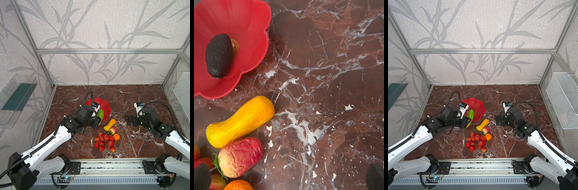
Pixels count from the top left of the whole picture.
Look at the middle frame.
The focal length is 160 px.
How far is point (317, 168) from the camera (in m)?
0.242
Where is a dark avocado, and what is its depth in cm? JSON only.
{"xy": [219, 54], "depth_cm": 31.7}
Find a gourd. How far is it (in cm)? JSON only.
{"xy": [240, 120], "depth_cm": 25.7}
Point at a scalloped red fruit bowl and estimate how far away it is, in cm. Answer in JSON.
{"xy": [237, 11], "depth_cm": 37.8}
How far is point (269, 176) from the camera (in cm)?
25.6
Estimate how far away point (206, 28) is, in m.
0.395
